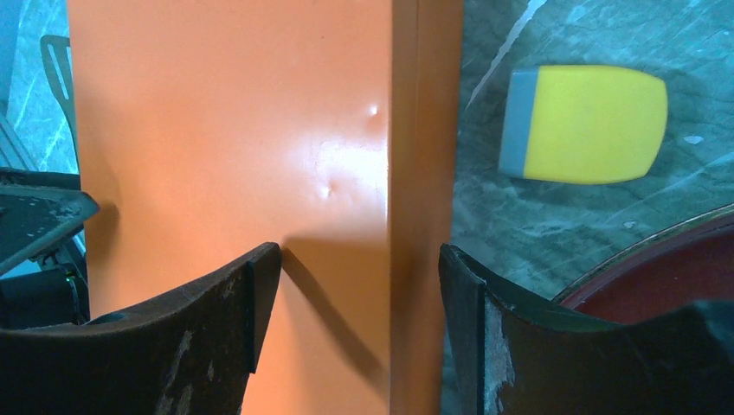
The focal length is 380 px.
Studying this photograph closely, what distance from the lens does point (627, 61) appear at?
14.3 cm

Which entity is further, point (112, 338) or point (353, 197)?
point (353, 197)

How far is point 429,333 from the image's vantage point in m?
0.16

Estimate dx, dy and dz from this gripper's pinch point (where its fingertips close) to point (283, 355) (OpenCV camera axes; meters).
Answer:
(-0.031, 0.042, 0.002)

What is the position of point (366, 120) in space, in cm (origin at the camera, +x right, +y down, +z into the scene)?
(-0.2, -2.8, 12.2)

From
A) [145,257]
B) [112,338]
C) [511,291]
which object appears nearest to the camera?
[112,338]

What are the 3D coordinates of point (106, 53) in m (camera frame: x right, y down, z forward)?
(-0.134, -0.076, 0.185)

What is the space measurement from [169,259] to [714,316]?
0.20 m

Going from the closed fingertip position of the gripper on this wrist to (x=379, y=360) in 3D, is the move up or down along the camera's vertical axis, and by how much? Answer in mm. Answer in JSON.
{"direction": "down", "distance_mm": 35}

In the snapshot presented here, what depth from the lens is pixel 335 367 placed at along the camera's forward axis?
14.0 centimetres

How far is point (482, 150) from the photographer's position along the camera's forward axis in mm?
174

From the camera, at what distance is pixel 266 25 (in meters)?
0.14

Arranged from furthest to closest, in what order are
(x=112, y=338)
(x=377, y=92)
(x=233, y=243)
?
1. (x=233, y=243)
2. (x=377, y=92)
3. (x=112, y=338)

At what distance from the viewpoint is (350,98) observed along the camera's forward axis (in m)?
0.12

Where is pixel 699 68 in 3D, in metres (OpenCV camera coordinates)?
(0.116, -0.049, 0.132)

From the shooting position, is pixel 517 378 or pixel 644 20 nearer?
pixel 517 378

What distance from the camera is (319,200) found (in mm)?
134

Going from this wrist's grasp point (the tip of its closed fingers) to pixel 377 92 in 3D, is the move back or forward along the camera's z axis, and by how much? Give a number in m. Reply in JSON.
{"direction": "back", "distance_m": 0.030}

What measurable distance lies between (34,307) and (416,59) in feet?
1.39

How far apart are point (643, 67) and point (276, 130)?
0.14 meters

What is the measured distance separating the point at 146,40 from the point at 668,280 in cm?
23.9

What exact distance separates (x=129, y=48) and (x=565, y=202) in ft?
0.69

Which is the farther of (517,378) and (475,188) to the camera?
(475,188)

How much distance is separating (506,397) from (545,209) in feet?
0.35

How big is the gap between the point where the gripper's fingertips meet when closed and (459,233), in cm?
5.8

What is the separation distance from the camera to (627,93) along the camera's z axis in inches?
4.95

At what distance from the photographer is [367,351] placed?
13.2 cm
